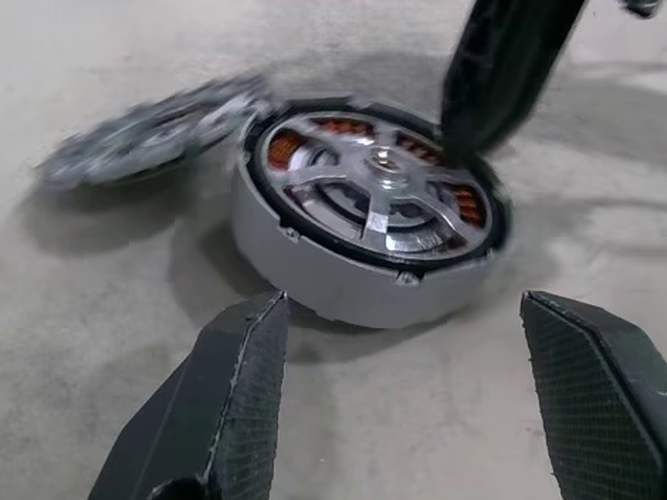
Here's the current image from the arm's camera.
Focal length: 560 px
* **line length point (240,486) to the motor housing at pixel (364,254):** 0.09 m
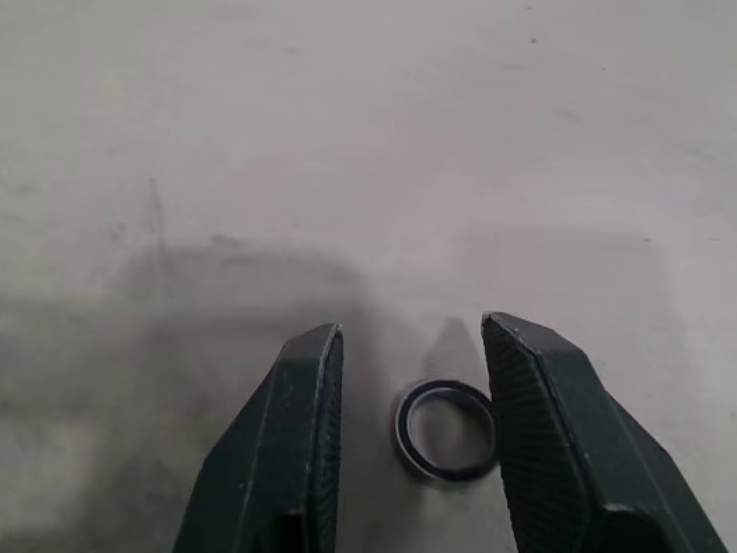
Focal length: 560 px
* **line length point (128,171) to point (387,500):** 0.10 m
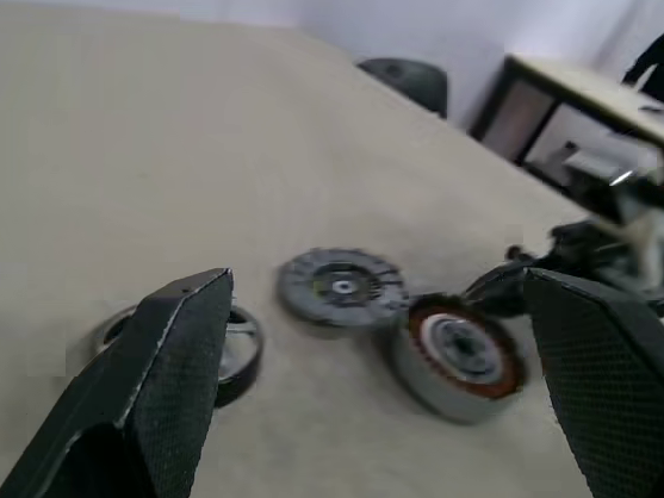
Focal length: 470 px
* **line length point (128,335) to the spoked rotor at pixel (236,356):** 0.18 m
